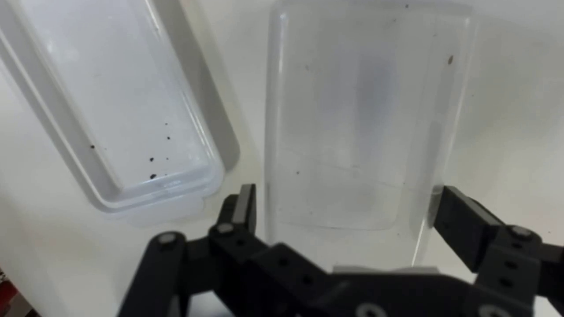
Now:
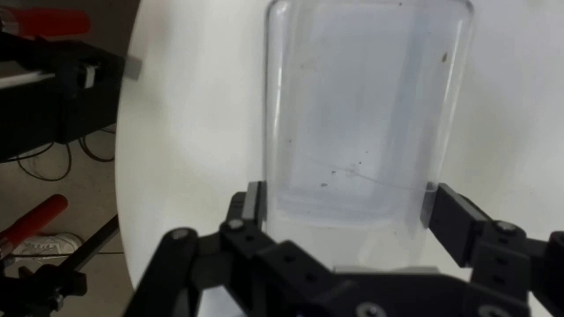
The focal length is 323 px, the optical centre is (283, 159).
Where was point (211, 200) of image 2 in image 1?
[75, 237]
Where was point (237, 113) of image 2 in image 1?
[35, 142]
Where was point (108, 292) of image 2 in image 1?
out of view
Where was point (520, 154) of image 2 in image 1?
[317, 47]
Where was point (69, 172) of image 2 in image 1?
hidden
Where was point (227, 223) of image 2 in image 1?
on the gripper
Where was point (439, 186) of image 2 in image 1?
on the gripper
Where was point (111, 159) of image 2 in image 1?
hidden
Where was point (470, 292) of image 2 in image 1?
on the gripper
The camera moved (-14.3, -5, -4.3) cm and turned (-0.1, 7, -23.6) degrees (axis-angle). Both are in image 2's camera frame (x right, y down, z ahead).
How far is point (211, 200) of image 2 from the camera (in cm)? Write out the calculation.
Same point in image 1: (75, 237)
Lens distortion: small
Without the rotation = (75, 237) rotated by (0.1, -7, 23.6) degrees = (-1, 137)
Parallax in x = -1 - 211 = -212 px
Pixels from centre = -1 - 283 = -284 px
Depth = (focal length * move right - pixels from centre * move ahead) / parallax = (323 * (-14.3) - (-284) * (-4.3)) / (-212) = (-4618.9 - 1221.2) / (-212) = -5840.1 / (-212) = 27.5 cm
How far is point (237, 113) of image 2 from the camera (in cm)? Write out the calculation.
Same point in image 1: (35, 142)
Lens distortion: small
Without the rotation = (35, 142) rotated by (0.1, -7, 23.6) degrees = (-2, 23)
Parallax in x = -2 - 237 = -239 px
Pixels from centre = -2 - 283 = -285 px
Depth = (focal length * move right - pixels from centre * move ahead) / parallax = (323 * (-14.3) - (-285) * (-4.3)) / (-239) = (-4618.9 - 1225.5) / (-239) = -5844.4 / (-239) = 24.5 cm
